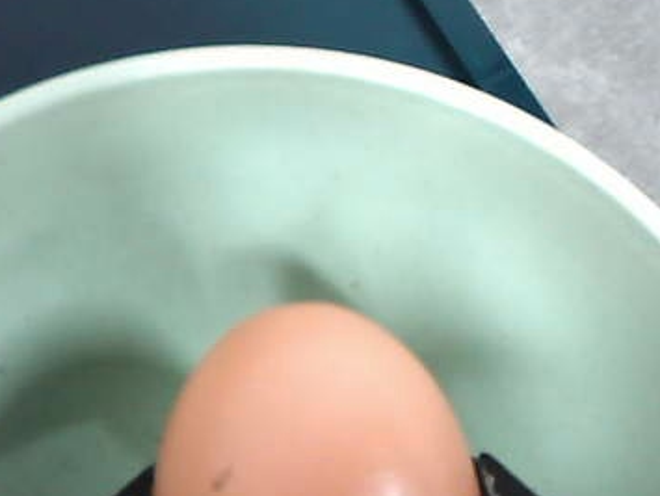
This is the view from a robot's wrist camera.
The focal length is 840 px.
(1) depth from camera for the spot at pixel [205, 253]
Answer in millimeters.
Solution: 136 millimeters
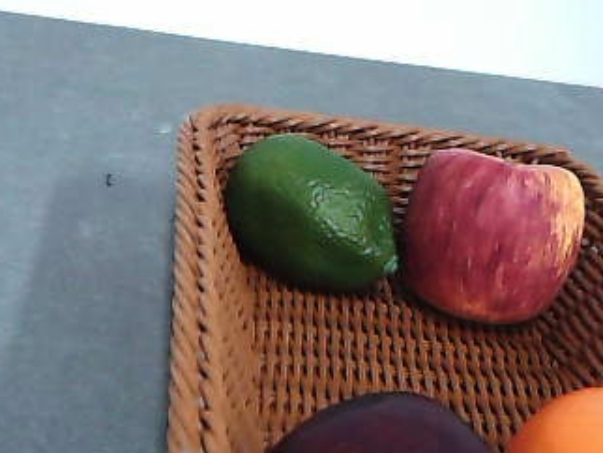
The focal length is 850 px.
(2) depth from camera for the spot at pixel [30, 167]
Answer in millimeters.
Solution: 457 millimeters
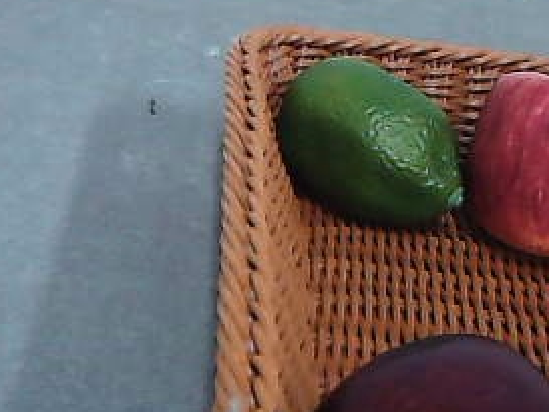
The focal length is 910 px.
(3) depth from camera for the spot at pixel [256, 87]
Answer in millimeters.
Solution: 346 millimeters
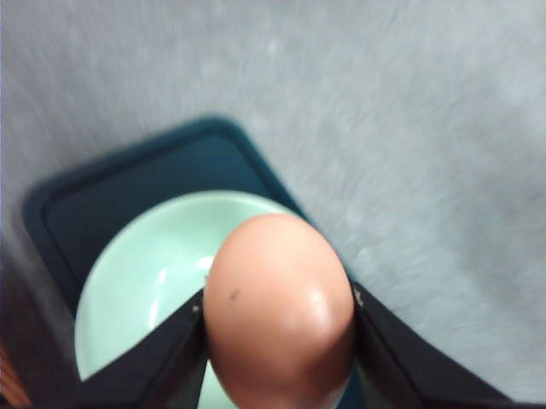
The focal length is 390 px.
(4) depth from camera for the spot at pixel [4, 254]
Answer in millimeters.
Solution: 241 millimeters
